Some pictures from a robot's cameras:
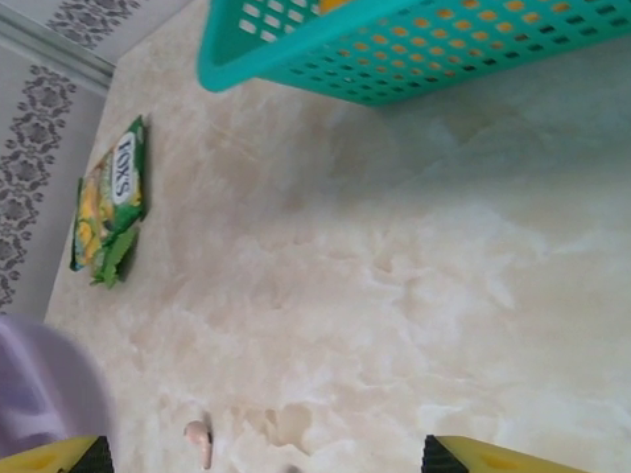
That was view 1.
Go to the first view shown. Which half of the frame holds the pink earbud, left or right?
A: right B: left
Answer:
B
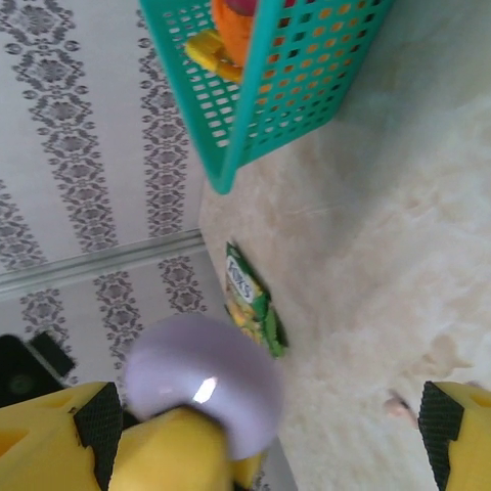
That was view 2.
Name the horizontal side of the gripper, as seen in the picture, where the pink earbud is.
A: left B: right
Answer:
B
